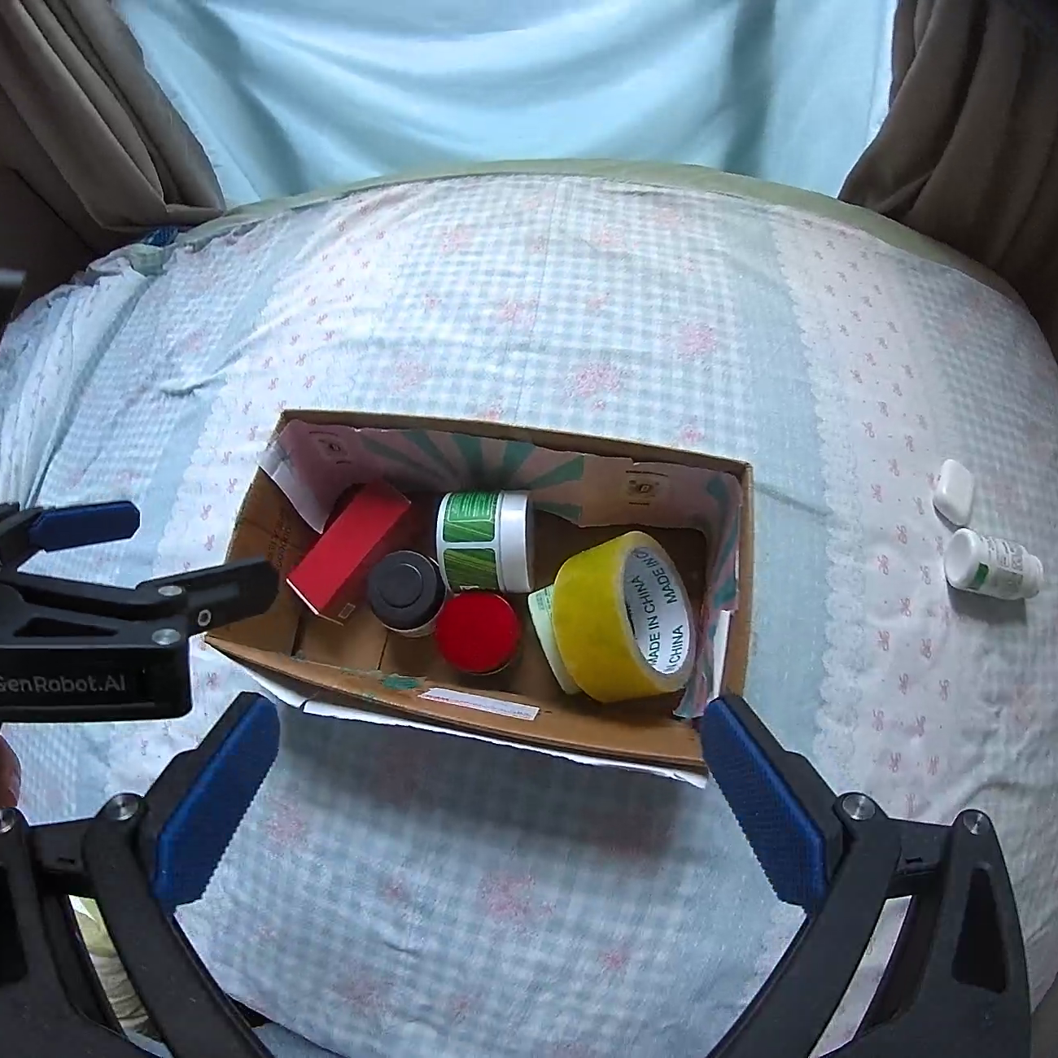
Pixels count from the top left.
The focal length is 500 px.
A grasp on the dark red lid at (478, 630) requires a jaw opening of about 2.1 in.
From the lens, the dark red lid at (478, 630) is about 12.2 in away.
